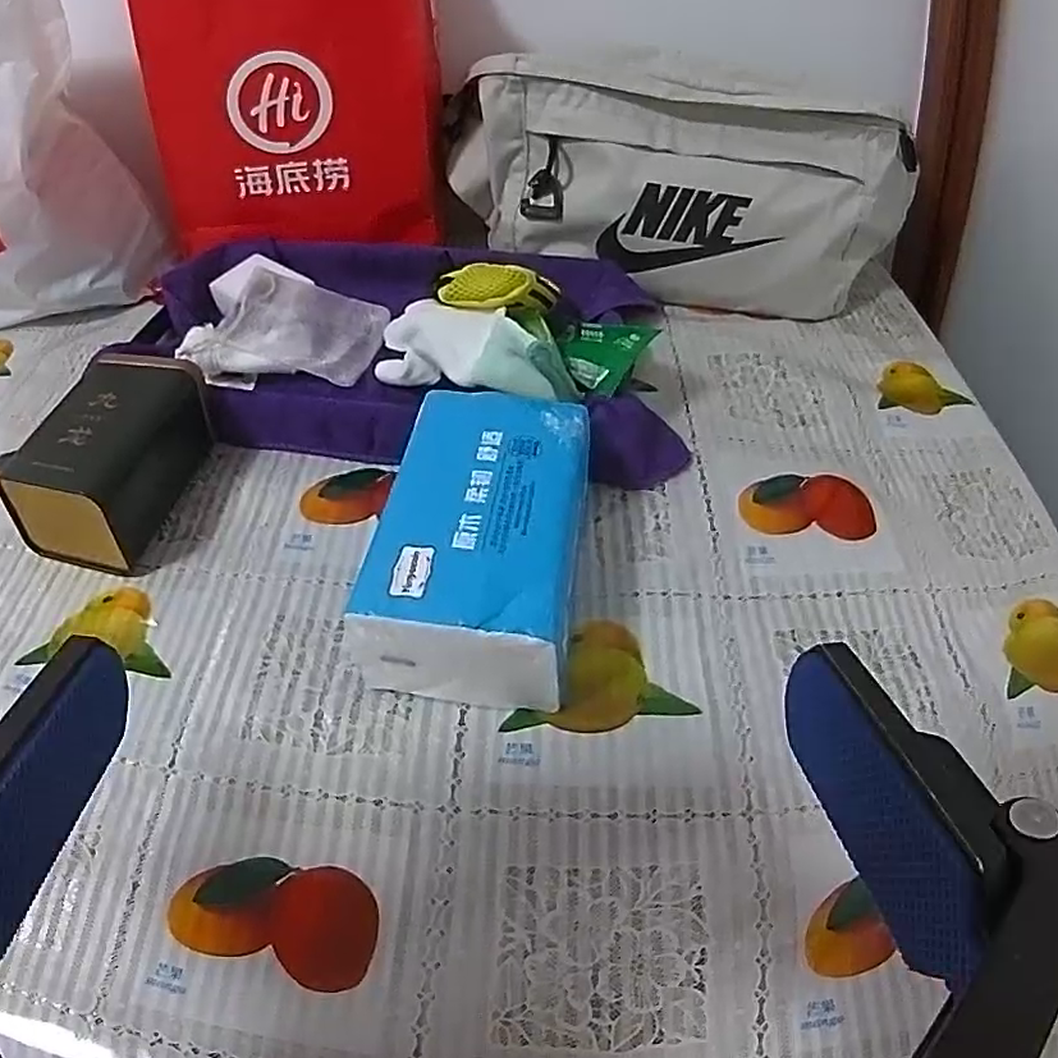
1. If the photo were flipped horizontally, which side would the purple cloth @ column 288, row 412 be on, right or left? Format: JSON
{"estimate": "right"}
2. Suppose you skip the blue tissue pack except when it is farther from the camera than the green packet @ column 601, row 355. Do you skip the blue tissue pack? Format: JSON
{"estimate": "yes"}
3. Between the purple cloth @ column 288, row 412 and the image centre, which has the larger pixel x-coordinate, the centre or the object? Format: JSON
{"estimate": "the centre"}
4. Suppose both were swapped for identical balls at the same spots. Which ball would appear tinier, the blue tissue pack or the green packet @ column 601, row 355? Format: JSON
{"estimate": "the green packet"}
